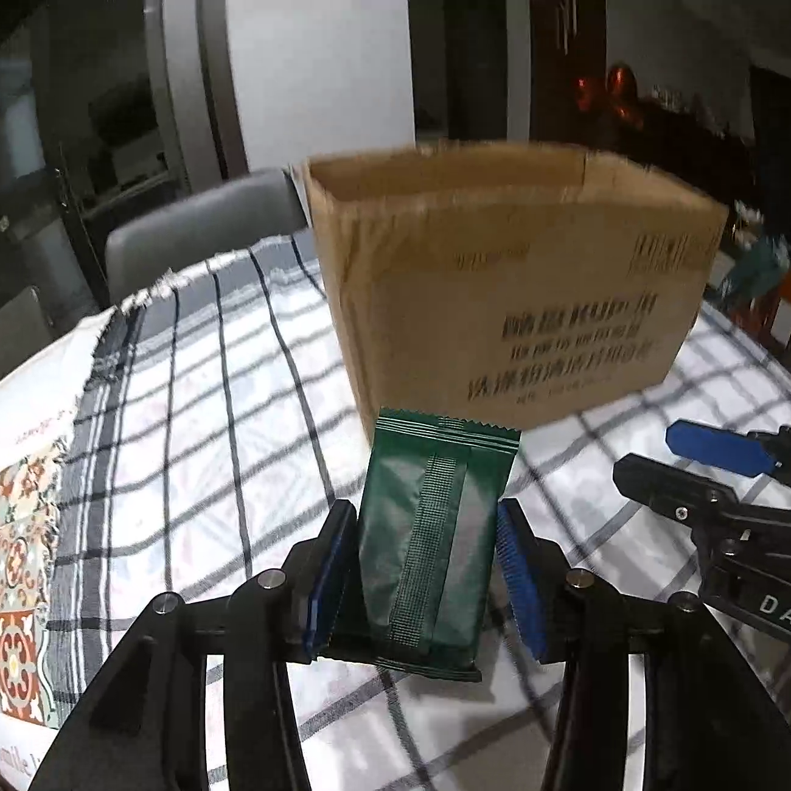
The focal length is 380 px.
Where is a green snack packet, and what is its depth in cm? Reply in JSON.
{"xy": [437, 473], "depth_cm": 12.5}
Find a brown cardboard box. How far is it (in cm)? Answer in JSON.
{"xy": [508, 284], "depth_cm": 14.3}
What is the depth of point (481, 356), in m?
0.169
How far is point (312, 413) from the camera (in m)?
0.256
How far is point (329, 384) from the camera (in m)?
0.275
